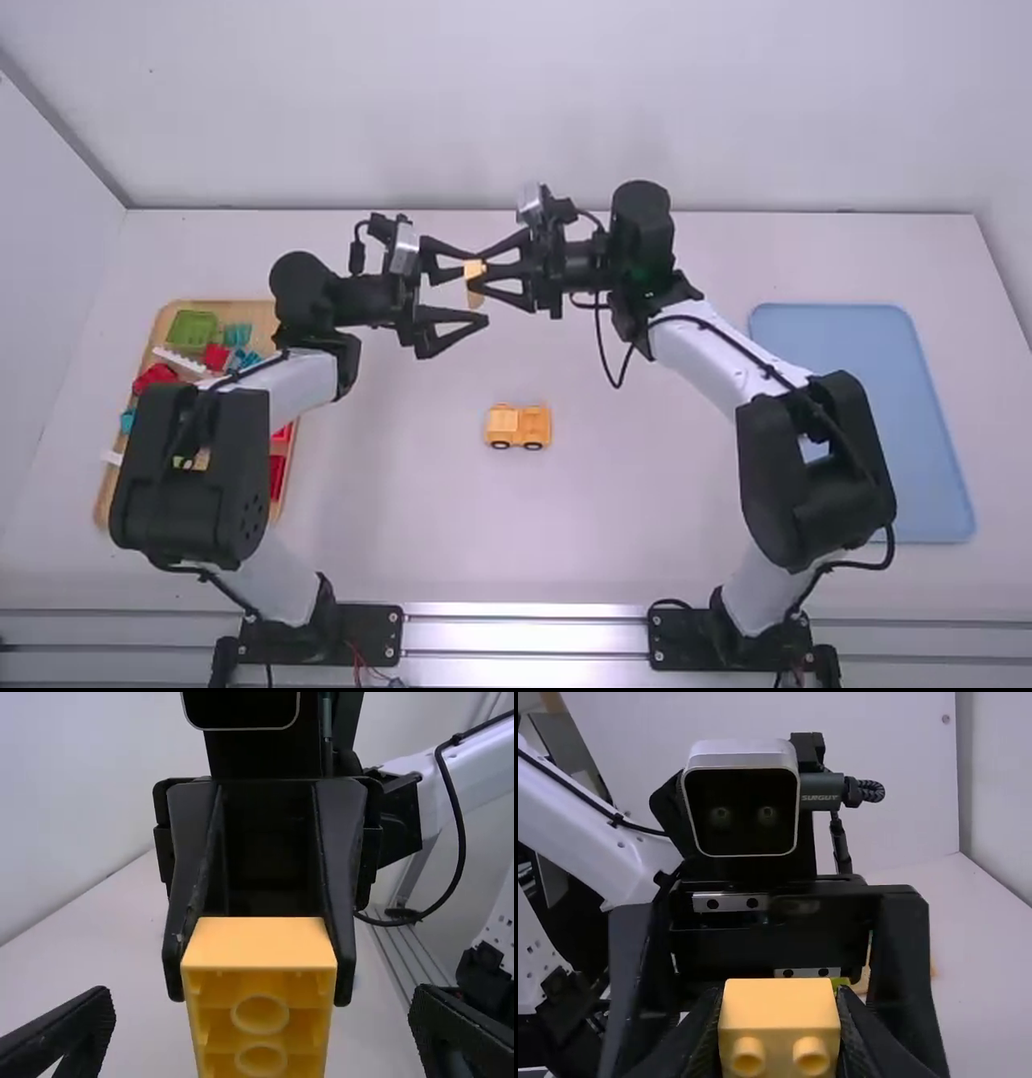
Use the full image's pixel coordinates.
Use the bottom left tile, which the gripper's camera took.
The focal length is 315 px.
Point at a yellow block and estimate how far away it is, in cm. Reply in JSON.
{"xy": [259, 944], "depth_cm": 6.6}
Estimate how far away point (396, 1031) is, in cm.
52.2
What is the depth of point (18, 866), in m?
0.481
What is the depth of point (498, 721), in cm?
25.8
